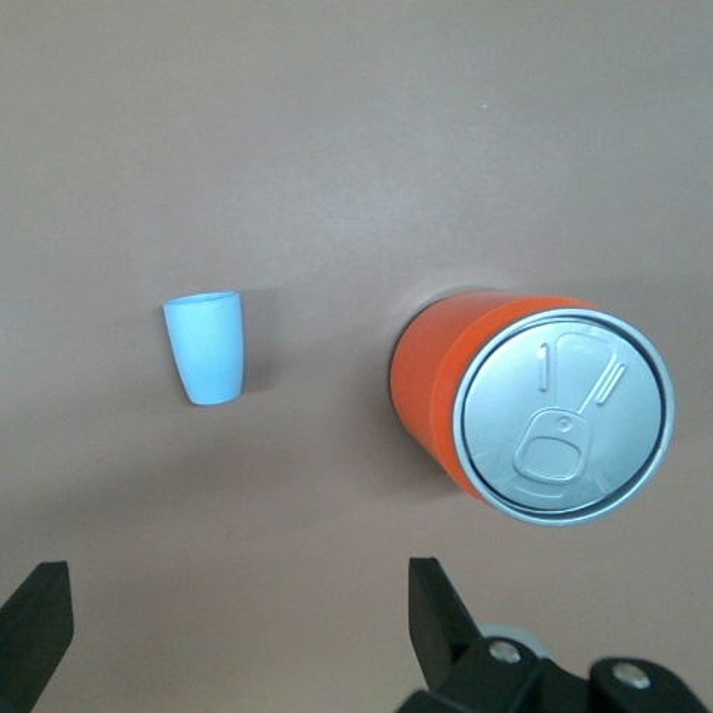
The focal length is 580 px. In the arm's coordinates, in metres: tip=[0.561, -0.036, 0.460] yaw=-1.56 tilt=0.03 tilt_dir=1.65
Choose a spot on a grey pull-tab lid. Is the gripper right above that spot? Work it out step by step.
Grey pull-tab lid: at (563, 415)
Where the gripper would land: (279, 362)
Gap right in the picture: about 0.215 m
Gap up in the picture: about -0.016 m
Picture right, in the arm's axes = (cos(yaw), sin(yaw)) = (cos(-1.56), sin(-1.56)) = (0.011, -1.000)
Picture up, in the arm's axes = (-sin(yaw), cos(yaw)) = (1.000, 0.011)
Move = gap right * picture right + gap up * picture up = 0.215 * (0.011, -1.000) + (-0.016) * (1.000, 0.011) = (-0.014, -0.215) m
Target = tip + move = (0.561, -0.036) + (-0.014, -0.215) = (0.547, -0.251) m
Distance to move = sqrt((-0.014)^2 + (-0.215)^2) = 0.215 m
Lined up (within 0.02 m)? 0.215 >= 0.02, so no
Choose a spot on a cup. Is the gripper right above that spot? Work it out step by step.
Cup: at (204, 323)
Where the gripper would land: (279, 362)
Gap right in the picture: about -0.070 m
Gap up in the picture: about 0.049 m
Picture right, in the arm's axes = (cos(yaw), sin(yaw)) = (cos(-1.56), sin(-1.56)) = (0.011, -1.000)
Picture up, in the arm's axes = (-sin(yaw), cos(yaw)) = (1.000, 0.011)
Move = gap right * picture right + gap up * picture up = -0.070 * (0.011, -1.000) + 0.049 * (1.000, 0.011) = (0.048, 0.071) m
Target = tip + move = (0.561, -0.036) + (0.048, 0.071) = (0.609, 0.035) m
Distance to move = sqrt(0.048^2 + 0.071^2) = 0.086 m
Lined up (within 0.02 m)? 0.086 >= 0.02, so no
